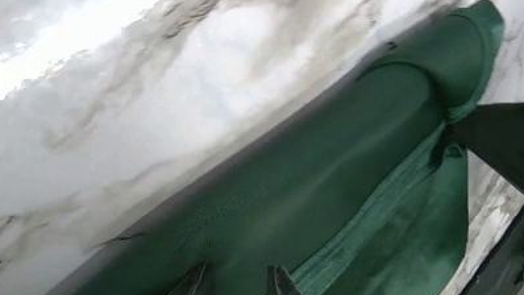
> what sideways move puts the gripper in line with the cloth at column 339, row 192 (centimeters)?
right 3.5
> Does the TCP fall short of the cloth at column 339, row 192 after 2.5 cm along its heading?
Yes.
